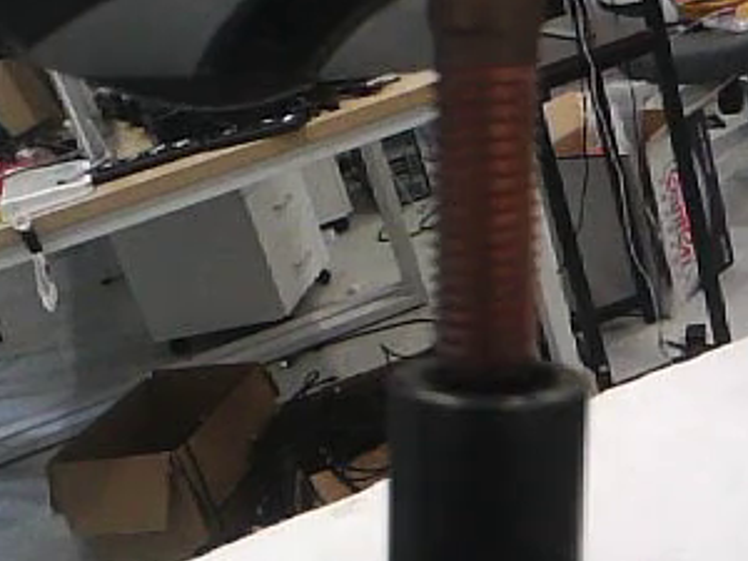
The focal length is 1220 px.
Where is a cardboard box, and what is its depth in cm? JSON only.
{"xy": [145, 482], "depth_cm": 199.4}
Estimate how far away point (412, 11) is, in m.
0.14
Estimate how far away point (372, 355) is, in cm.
283.1
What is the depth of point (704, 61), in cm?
272.7
